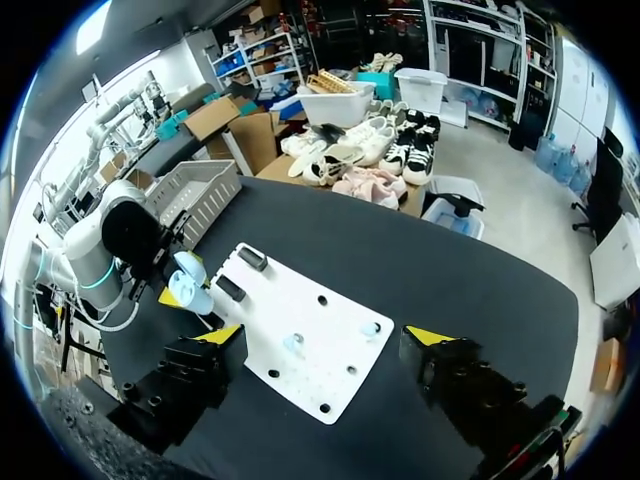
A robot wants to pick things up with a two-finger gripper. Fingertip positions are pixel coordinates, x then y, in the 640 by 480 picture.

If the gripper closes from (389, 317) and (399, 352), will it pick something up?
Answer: No

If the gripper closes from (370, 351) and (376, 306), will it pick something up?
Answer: Yes

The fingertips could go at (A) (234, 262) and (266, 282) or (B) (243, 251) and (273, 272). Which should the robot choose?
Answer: B

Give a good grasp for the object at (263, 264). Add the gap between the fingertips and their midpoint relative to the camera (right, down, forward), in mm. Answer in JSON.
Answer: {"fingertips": [[248, 272], [263, 252]], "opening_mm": 42, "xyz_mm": [-112, 19, 334]}

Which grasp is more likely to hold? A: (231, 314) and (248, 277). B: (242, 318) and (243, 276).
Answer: A

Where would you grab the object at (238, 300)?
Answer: [[225, 300], [241, 280]]

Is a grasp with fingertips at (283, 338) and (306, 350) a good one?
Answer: Yes

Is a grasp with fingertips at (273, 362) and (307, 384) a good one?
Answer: No

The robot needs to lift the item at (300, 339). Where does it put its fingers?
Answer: [[284, 336], [307, 346]]

